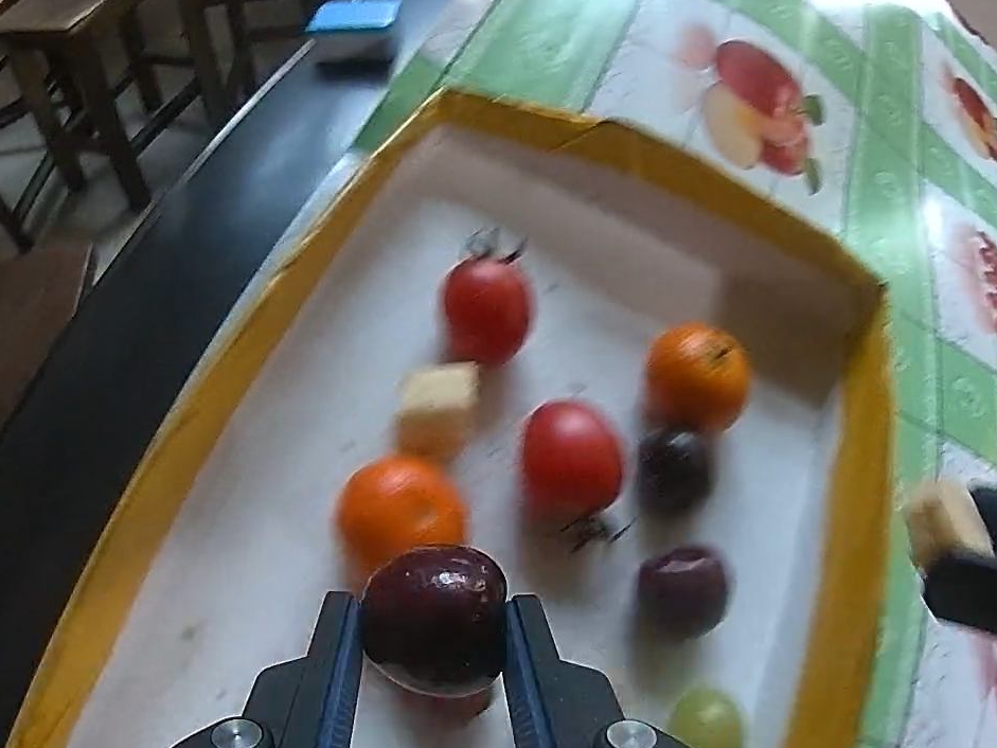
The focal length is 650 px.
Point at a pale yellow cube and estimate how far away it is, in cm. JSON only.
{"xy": [439, 404], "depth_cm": 17.7}
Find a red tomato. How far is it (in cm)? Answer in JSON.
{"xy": [571, 459], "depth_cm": 17.3}
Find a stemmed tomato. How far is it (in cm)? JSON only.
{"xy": [487, 309], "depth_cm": 18.8}
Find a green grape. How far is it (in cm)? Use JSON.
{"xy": [706, 723], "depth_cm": 15.8}
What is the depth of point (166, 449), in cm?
15.2
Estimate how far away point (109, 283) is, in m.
0.22
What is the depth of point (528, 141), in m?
0.22
